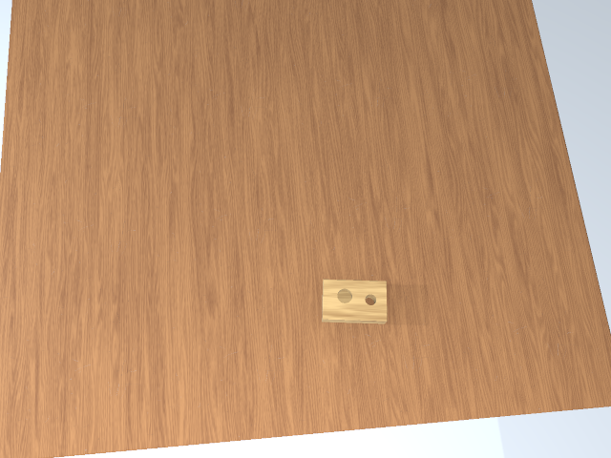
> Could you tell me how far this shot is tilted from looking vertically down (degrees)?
17 deg
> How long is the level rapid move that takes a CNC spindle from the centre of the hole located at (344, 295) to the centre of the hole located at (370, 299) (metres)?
0.039 m
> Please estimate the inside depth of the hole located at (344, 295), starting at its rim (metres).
0.014 m
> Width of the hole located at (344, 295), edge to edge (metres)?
0.022 m
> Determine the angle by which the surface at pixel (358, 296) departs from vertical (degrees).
90 deg
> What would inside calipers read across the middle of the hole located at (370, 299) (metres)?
0.017 m
